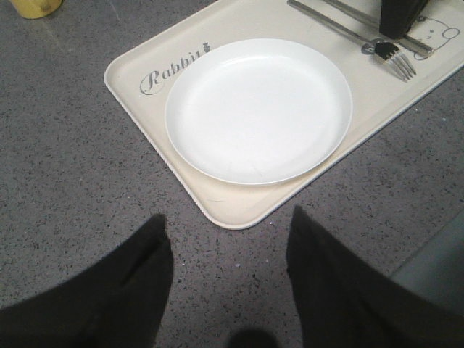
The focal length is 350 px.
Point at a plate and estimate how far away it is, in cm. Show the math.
Pixel: (259, 109)
Edges: (165, 111), (351, 111)
Apparent size = 351 - 165 = 186 px
True size ≈ 18.1 cm
Distance from the camera = focal length * true size / apparent size = 350 * 18.1 / 186 = 34.1 cm
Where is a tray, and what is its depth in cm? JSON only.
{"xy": [141, 76], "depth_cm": 41.6}
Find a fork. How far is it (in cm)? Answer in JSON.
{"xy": [380, 47], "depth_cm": 37.8}
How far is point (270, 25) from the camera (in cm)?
43.5
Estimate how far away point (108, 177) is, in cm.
35.0
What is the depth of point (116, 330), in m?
0.07
